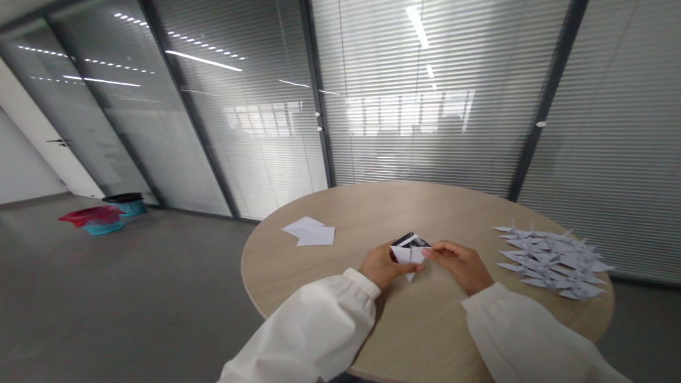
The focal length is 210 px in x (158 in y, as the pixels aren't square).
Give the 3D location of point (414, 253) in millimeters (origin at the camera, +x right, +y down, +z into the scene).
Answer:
(126, 140, 338)

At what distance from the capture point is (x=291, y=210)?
29.41 inches

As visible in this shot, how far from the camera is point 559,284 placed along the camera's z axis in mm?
306

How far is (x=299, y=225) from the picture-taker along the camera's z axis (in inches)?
24.44

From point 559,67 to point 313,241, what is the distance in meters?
1.22

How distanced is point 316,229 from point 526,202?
112.7 cm

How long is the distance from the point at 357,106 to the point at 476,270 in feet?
24.32

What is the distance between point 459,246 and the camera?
1.031 feet

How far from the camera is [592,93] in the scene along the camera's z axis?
2.377ft

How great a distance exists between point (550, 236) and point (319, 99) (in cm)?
130.4

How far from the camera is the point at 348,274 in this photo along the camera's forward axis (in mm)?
320

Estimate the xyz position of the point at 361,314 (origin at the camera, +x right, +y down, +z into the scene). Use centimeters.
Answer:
(2.9, 21.4, 27.1)

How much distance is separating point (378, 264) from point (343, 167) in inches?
47.54

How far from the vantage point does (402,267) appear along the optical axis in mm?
327

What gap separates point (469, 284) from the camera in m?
0.27

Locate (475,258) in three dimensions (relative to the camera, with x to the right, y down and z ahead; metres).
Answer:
(0.209, 0.137, 0.294)

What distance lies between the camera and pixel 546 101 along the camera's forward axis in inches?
29.71
